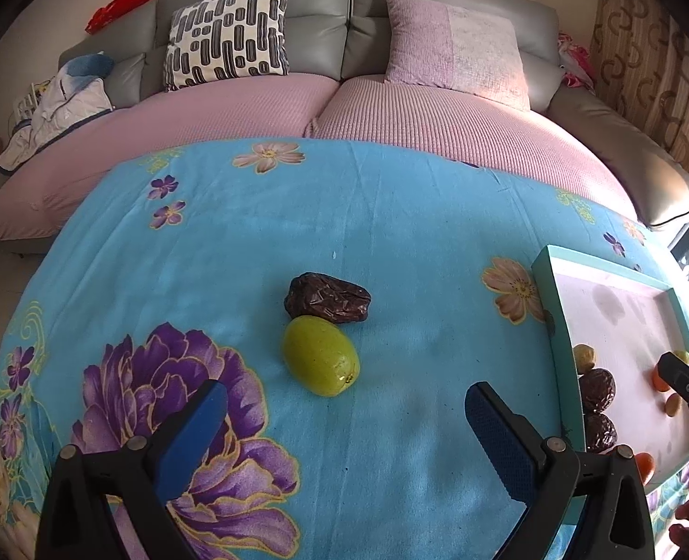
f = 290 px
Prompt: Guess how far the blue floral cloth near x=409, y=230 is from the lens.
A. 2.6 cm B. 25.0 cm C. 11.7 cm D. 5.5 cm
Response: B

Prompt: Guess how far the dark wrinkled date near x=327, y=297 is from the lens.
A. 10.7 cm B. 6.4 cm C. 17.8 cm D. 29.7 cm
Response: C

Prompt: Guess how far the green fruit near x=321, y=355 is from the lens.
A. 49.6 cm B. 27.1 cm C. 14.8 cm
Response: C

Prompt: Guess how far point x=360, y=74 is from the lens.
A. 72.1 cm B. 147.5 cm
Response: A

Prompt: Guess how far point x=388, y=272 is from the lens.
A. 45.4 cm B. 22.1 cm
Response: B

